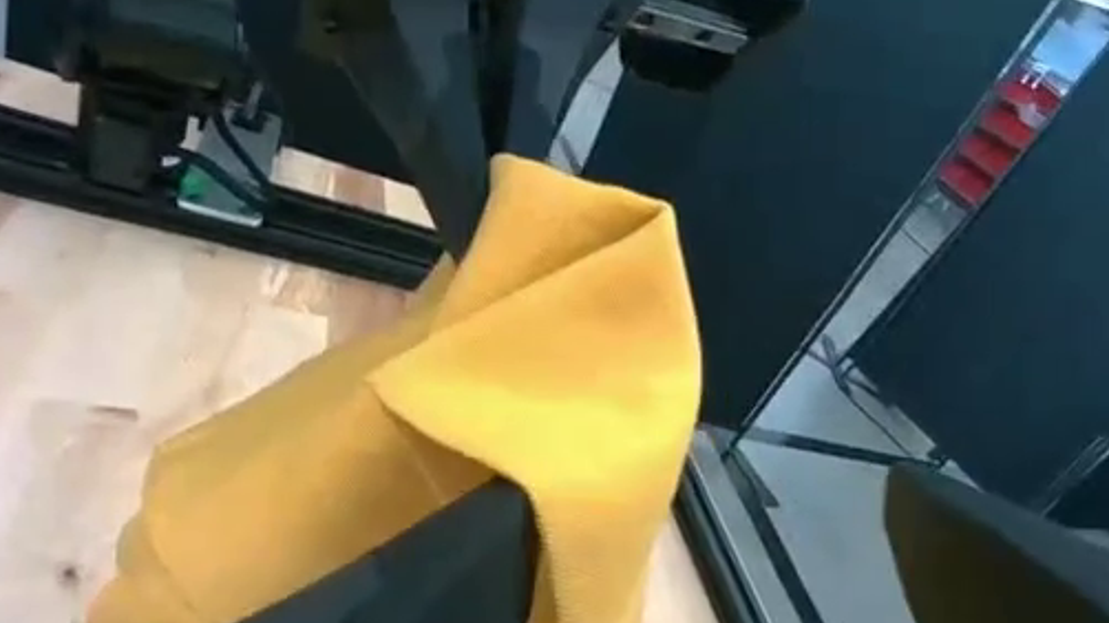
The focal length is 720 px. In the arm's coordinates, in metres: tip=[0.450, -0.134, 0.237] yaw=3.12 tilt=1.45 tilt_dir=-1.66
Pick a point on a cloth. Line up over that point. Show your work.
Cloth: at (524, 383)
Spot straight below the gripper: below the picture
Gap right in the picture ~ -0.031 m
Gap up in the picture ~ 0.016 m
Picture right, in the arm's axes = (cos(yaw), sin(yaw)) = (cos(3.12), sin(3.12)) = (-1.000, 0.022)
Picture up, in the arm's axes = (-sin(yaw), cos(yaw)) = (-0.022, -1.000)
Move = gap right * picture right + gap up * picture up = -0.031 * (-1.000, 0.022) + 0.016 * (-0.022, -1.000) = (0.031, -0.017) m
New position = tip + move = (0.450, -0.134) + (0.031, -0.017) = (0.481, -0.151) m
Length of the move = sqrt(0.031**2 + (-0.017)**2) = 0.035 m
Lined up before the move (within 0.02 m)? 0.035 >= 0.02, so no
